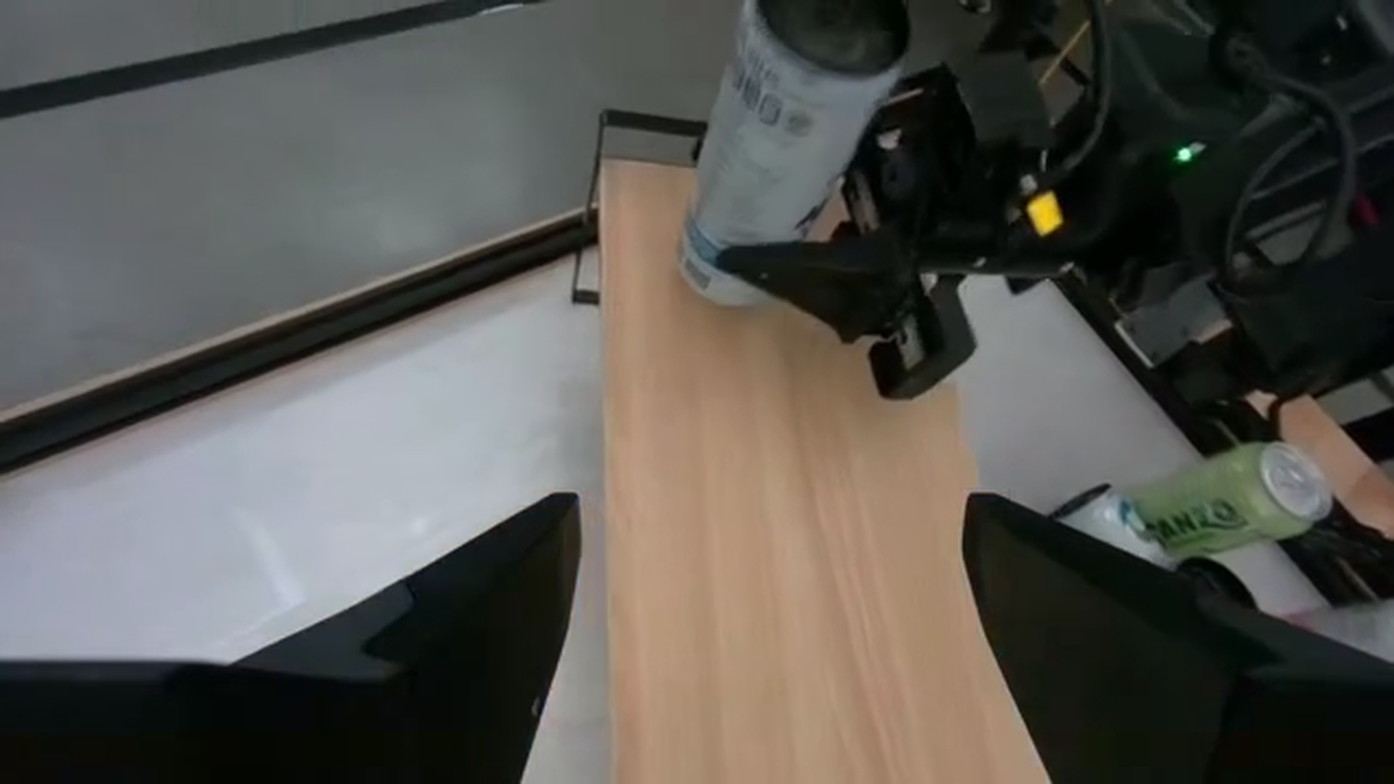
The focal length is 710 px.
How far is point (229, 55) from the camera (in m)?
1.539
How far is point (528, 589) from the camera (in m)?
0.083
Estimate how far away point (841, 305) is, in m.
0.315
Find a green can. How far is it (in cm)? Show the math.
Location: (1251, 497)
Edges: (1216, 459), (1249, 542)
Size in pixels = sqrt((1249 - 1216)^2 + (542 - 459)^2) = 89 px
Real size: about 5.8 cm
Distance from the camera = focal length * real size / size in pixels = 710 * 5.8 / 89 = 46.3 cm
